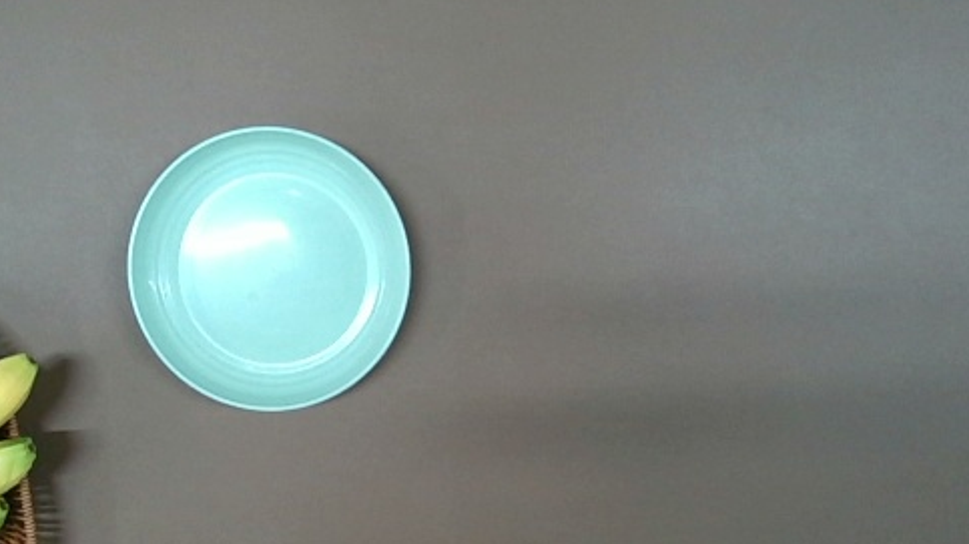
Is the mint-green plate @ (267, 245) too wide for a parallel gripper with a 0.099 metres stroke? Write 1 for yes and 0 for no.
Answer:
1
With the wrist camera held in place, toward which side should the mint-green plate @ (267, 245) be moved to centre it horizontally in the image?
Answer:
right
